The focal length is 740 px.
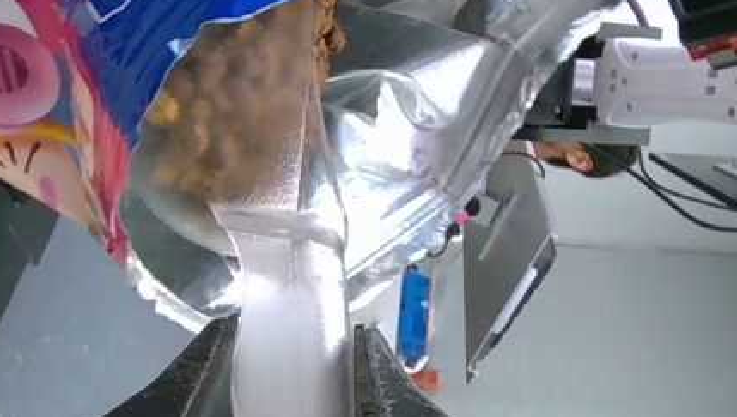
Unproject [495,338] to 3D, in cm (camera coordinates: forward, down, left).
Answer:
(77.4, 13.6, -13.1)

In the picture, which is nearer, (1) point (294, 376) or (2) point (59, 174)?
(1) point (294, 376)

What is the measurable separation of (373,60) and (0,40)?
118mm

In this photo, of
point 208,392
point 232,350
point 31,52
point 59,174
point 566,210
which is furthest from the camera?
point 566,210

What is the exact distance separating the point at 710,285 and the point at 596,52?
3.412m

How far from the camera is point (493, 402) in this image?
3276 millimetres

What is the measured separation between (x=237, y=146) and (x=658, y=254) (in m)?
3.881

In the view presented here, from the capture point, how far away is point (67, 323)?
50.6cm

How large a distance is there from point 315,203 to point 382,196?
4.47 inches

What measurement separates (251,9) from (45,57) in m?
0.109

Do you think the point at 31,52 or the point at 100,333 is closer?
the point at 31,52

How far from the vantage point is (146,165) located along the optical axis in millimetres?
137

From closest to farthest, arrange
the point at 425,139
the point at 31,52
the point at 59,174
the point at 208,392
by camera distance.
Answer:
the point at 208,392 → the point at 31,52 → the point at 59,174 → the point at 425,139

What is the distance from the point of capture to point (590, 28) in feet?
0.831

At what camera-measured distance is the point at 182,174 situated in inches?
5.29

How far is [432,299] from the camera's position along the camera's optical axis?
3296 mm

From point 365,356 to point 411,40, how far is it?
0.529 ft

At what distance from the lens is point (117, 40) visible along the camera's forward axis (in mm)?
150

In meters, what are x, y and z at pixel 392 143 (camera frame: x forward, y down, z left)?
(0.252, -0.022, -0.008)

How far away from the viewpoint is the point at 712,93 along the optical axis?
458 millimetres

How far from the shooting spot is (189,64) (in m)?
0.137

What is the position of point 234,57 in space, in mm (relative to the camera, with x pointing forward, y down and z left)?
(135, -28, 25)

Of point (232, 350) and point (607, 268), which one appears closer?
point (232, 350)
